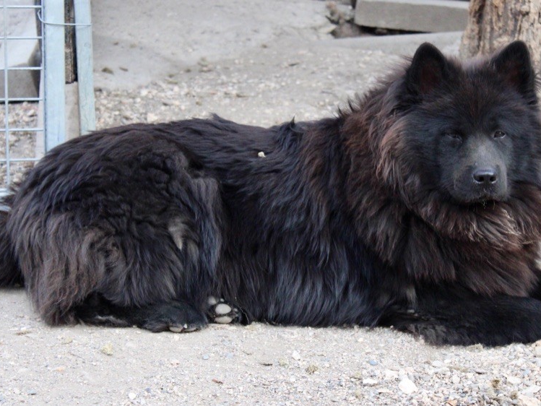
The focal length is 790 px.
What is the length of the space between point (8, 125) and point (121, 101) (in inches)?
47.7

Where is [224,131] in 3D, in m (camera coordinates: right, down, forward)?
(-0.28, -0.43, 4.81)

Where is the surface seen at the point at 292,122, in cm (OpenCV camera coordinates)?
(14, -49, 478)

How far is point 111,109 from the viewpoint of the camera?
7274 mm

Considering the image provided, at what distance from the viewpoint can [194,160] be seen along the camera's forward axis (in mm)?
4667

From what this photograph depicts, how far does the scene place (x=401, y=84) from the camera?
4.29 meters

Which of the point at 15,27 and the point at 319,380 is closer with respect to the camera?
the point at 319,380

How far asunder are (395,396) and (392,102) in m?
1.66

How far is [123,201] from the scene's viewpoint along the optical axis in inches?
174

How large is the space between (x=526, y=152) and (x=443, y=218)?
582mm

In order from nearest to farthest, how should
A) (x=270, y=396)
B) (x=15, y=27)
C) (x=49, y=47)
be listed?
(x=270, y=396)
(x=49, y=47)
(x=15, y=27)

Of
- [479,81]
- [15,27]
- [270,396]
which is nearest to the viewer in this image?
[270,396]

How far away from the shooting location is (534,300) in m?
4.23

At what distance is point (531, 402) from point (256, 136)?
226 centimetres

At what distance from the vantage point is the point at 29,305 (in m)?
4.49

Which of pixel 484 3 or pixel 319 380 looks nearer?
pixel 319 380

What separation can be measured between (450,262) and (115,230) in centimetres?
185

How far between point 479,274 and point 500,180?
58cm

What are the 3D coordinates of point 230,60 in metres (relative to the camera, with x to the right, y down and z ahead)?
(-0.44, -1.55, 8.58)

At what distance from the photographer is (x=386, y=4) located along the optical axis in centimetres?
956

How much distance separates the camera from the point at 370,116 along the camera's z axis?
4461 mm

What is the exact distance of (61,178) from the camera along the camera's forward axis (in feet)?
14.6
